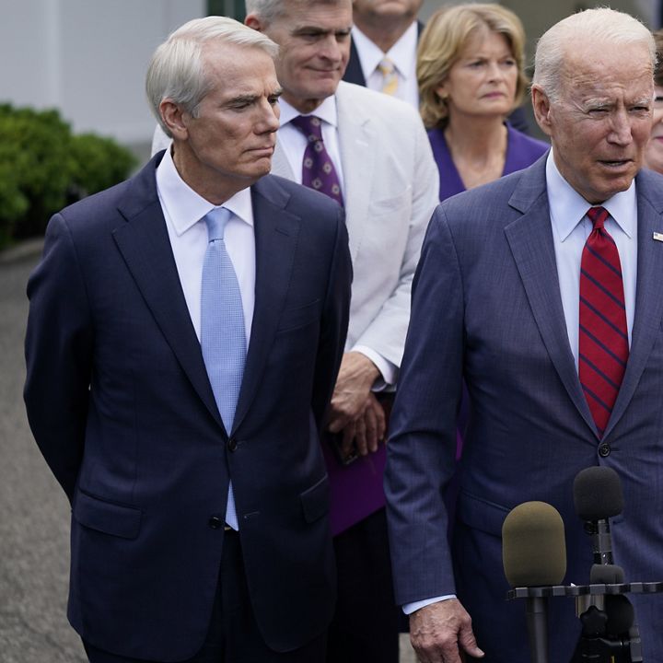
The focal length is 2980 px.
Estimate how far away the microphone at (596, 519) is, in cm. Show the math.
Opposite edges: (594, 465), (608, 564)
Physical span across the line of sight: about 18.5 cm
Apparent span = sqrt((608 - 594)^2 + (564 - 465)^2) = 100 px
Depth = focal length * physical span / apparent span = 2980 * 18.5 / 100 = 551.3 cm
